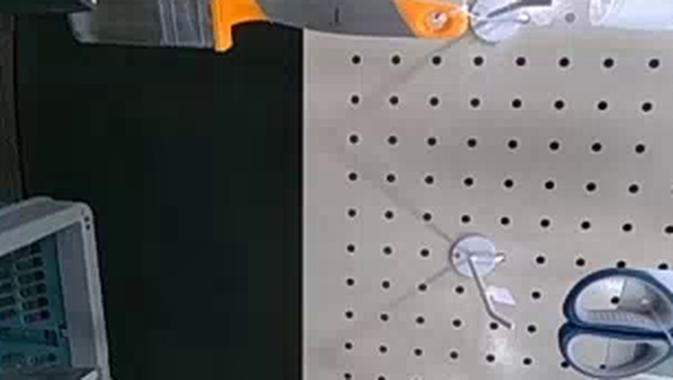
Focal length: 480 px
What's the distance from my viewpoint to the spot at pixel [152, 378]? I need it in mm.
451 millimeters
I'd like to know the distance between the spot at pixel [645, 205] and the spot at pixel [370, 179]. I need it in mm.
198 millimeters
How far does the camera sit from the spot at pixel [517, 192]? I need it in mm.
353 millimeters
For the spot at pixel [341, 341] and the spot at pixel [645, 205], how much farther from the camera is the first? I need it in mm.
56 millimeters
